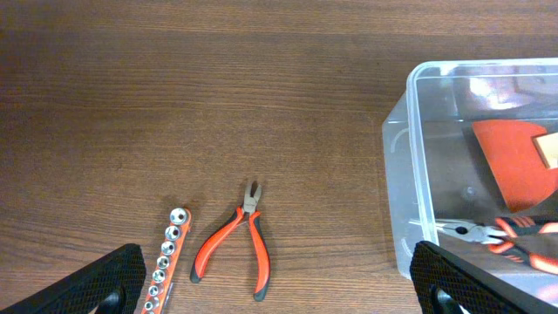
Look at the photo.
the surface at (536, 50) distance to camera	0.339 m
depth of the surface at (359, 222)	0.288 m
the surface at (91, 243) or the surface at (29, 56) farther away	the surface at (29, 56)
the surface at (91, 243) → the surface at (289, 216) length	0.204 m
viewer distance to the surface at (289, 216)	0.291 m
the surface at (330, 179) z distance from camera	0.300 m
